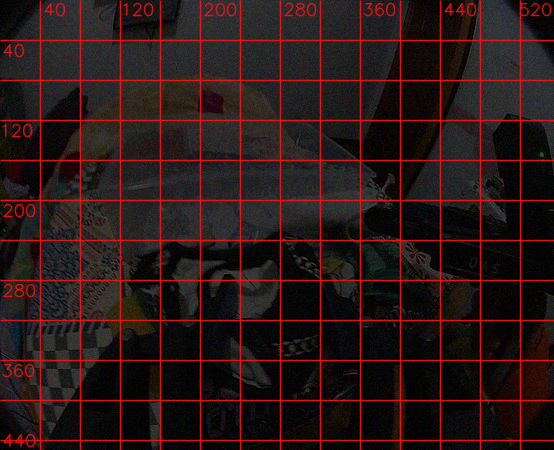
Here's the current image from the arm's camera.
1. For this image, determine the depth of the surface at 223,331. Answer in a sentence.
That's 8.3 centimeters.
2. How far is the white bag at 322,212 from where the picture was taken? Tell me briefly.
Close to 16.5 centimeters.
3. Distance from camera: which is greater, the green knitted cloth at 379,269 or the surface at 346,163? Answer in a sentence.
That's the surface at 346,163.
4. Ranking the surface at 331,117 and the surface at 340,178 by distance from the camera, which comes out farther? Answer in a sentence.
It's the surface at 331,117.
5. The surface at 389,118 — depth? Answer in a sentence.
The camera is 174.7 centimeters from the surface at 389,118.
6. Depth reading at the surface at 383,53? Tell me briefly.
Depth: 143.3 centimeters.
